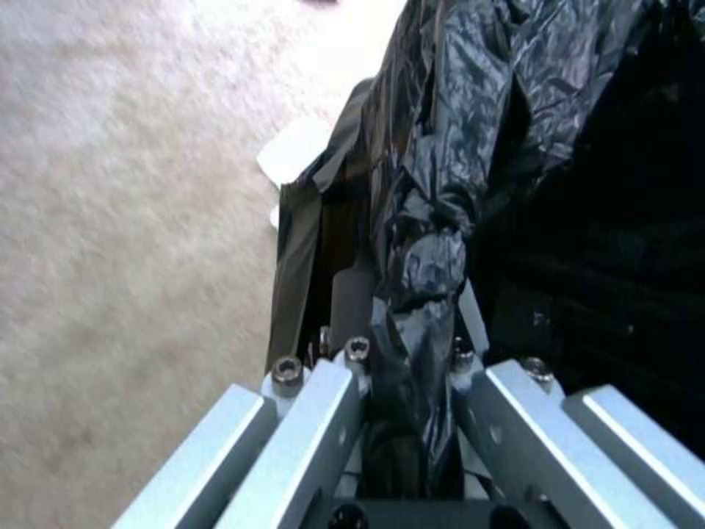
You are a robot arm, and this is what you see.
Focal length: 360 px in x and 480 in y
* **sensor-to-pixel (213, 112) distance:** 51 cm.
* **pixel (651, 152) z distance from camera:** 16 cm.
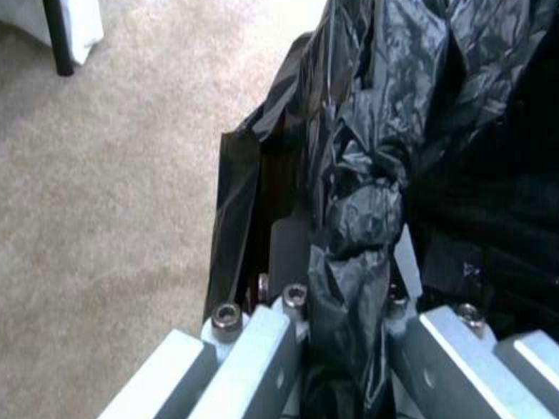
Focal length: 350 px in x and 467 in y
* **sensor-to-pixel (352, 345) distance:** 9 cm.
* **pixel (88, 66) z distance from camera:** 64 cm.
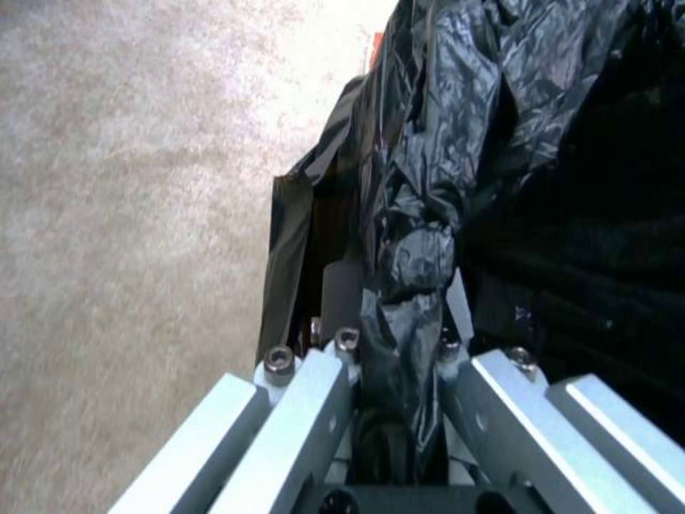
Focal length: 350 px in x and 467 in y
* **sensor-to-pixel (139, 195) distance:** 46 cm.
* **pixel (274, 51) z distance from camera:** 68 cm.
